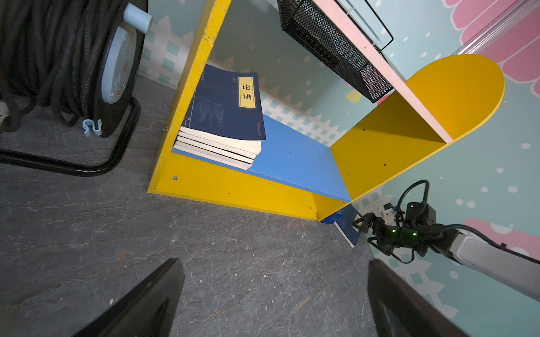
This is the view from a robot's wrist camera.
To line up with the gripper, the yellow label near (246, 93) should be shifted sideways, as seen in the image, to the right.
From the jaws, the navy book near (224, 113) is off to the left as seen in the photo.
